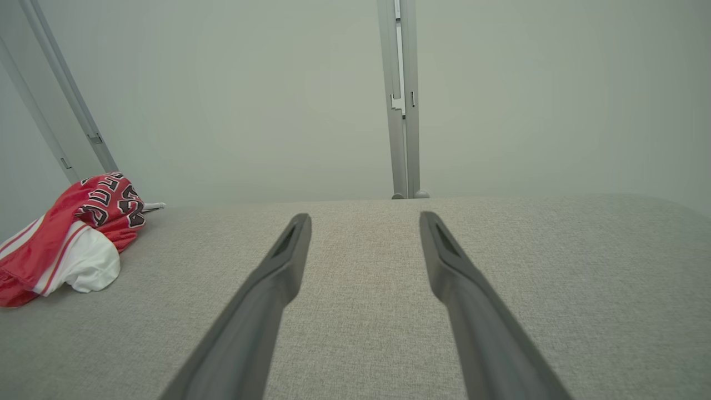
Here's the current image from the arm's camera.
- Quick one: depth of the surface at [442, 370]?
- roughly 20.1 centimeters
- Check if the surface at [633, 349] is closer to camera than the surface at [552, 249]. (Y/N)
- Y
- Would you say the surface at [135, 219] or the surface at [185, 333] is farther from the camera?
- the surface at [135, 219]
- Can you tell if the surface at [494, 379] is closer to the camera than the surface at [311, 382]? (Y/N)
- Y
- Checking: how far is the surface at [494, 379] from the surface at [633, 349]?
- roughly 23.7 centimeters
